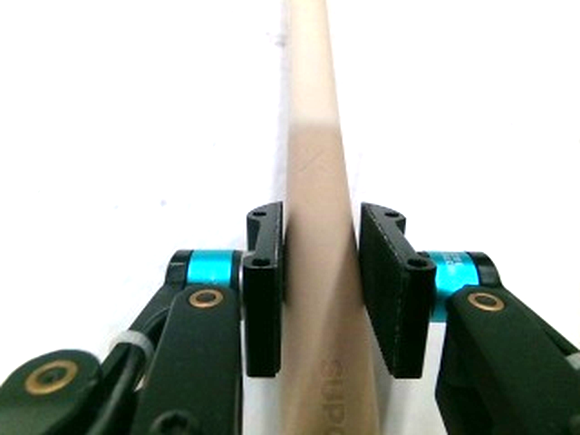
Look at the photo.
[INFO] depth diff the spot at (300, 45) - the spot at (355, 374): 2 inches
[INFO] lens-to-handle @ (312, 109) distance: 5 inches
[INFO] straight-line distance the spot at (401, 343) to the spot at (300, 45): 4 inches
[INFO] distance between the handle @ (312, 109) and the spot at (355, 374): 3 inches
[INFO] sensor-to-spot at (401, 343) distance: 3 inches
